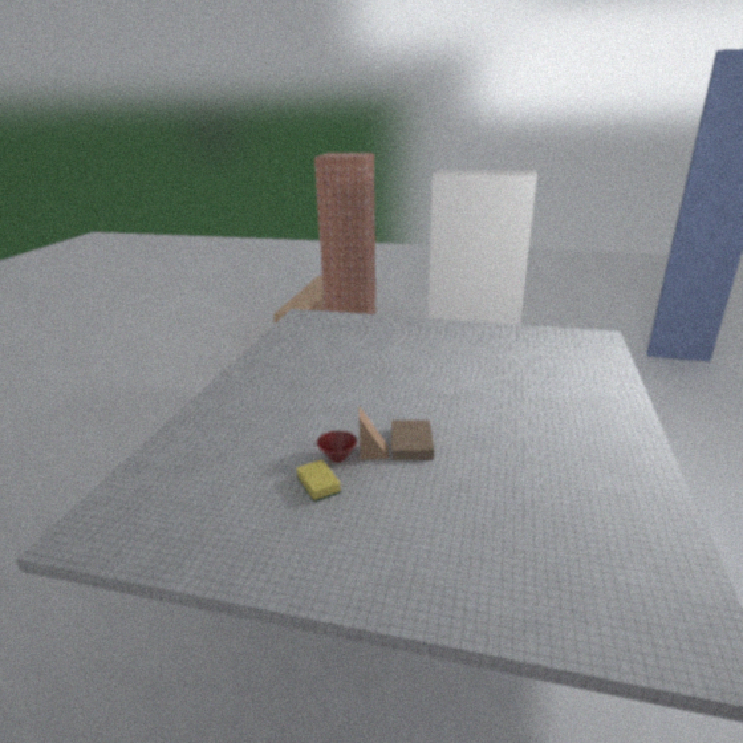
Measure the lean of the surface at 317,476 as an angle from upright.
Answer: 90 deg
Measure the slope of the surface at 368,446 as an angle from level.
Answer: 90 deg
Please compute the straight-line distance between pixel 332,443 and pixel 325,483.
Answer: 0.144 metres
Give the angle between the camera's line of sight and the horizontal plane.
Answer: 26 deg
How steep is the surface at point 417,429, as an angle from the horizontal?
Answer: 0 deg
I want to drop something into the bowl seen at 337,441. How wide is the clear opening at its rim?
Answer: 0.083 metres
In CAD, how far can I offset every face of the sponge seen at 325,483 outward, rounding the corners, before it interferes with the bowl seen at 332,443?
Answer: 0.014 metres
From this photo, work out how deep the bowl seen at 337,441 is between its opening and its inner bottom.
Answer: 0.039 metres
